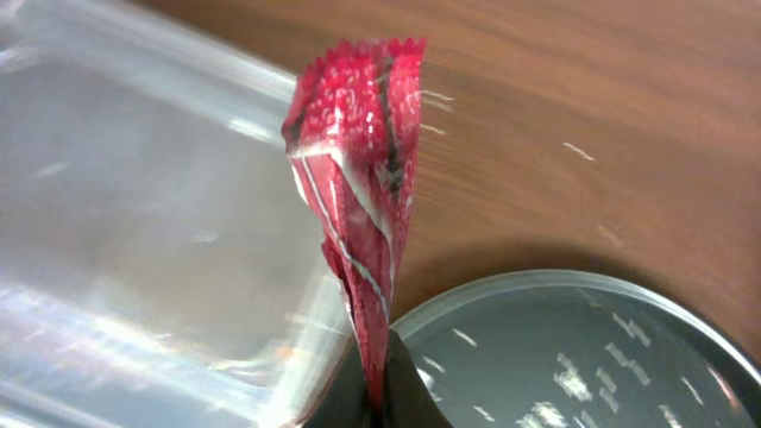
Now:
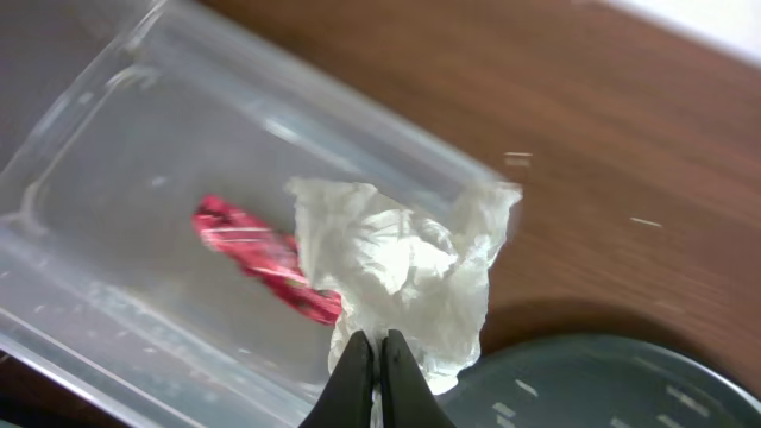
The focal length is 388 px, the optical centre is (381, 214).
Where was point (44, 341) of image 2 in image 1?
out of view
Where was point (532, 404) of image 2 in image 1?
[471, 353]
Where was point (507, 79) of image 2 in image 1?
[414, 13]
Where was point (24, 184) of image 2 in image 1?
out of view
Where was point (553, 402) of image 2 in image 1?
[494, 347]
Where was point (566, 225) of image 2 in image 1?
[493, 162]
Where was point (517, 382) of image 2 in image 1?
[455, 331]
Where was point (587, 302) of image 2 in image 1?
[522, 240]
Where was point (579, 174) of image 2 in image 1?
[502, 106]
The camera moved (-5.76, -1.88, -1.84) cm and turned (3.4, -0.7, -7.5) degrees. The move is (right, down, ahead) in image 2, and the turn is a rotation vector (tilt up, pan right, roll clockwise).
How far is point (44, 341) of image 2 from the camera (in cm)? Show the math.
In image 1: out of view, so can't triangulate
Depth: about 27.2 cm
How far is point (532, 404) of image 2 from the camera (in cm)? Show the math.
In image 1: (471, 353)
Lens distortion: small
With the camera's turn undone = (471, 353) rotated by (-3.4, 0.7, 7.5) degrees = (457, 391)
Parallax in x = 457 - 532 = -75 px
Pixels from centre = 457 - 381 = 76 px
Depth = (focal length * move right - pixels from centre * move ahead) / parallax = (388 * (-5.76) - 76 * (-1.84)) / (-75) = (-2234.88 - (-139.84)) / (-75) = -2095.04 / (-75) = 27.9 cm
